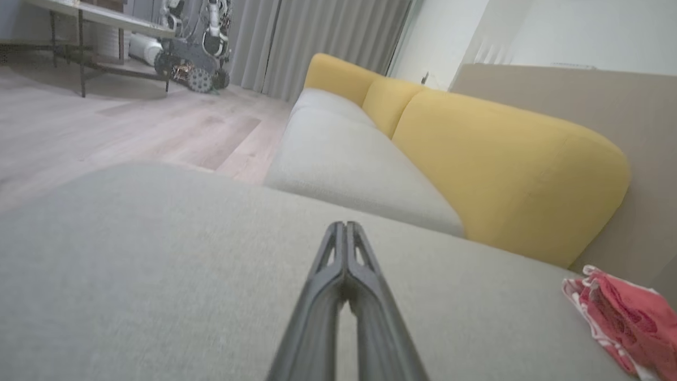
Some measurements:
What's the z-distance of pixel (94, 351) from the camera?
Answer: About 7.1 in.
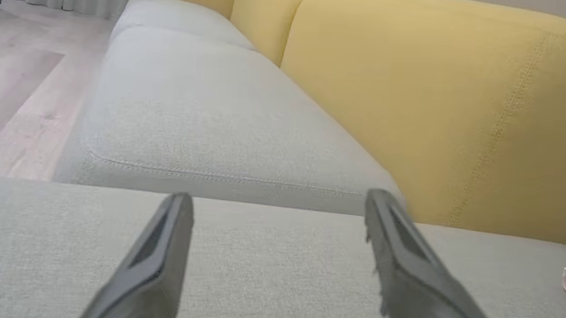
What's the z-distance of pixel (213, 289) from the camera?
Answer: About 12.9 in.
